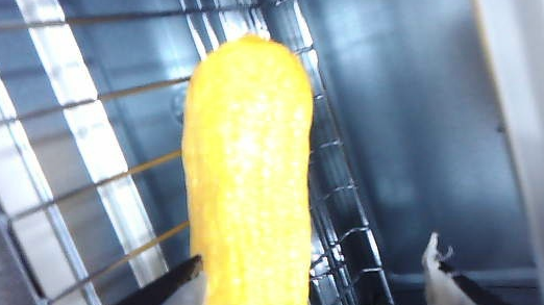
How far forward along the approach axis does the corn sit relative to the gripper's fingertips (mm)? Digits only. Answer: 13
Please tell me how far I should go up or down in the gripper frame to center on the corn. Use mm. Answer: up: 5
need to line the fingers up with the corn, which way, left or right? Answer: left
